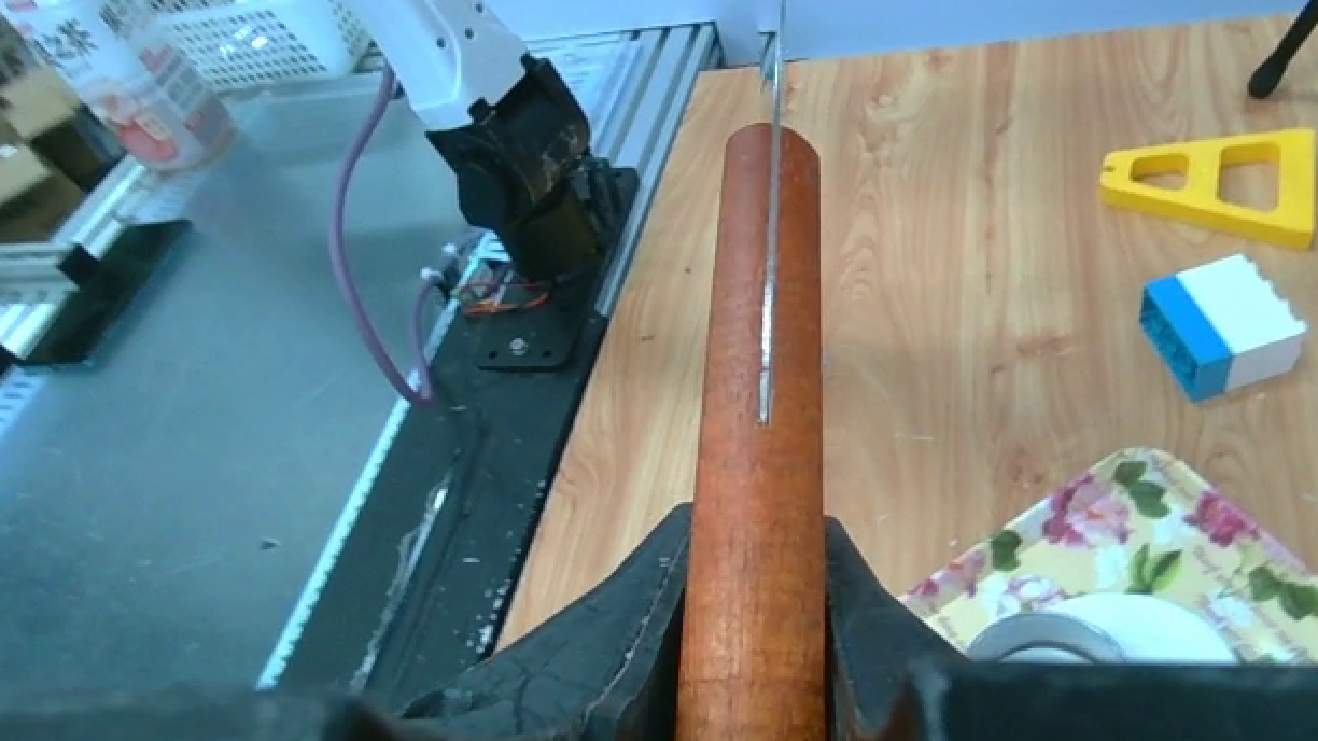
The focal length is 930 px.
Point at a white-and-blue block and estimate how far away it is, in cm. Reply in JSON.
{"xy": [1217, 322], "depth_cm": 48.5}
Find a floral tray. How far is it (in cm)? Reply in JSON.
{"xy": [1136, 530], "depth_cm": 45.5}
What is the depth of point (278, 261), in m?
0.750
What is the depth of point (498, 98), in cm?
53.1
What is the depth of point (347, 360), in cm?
65.6
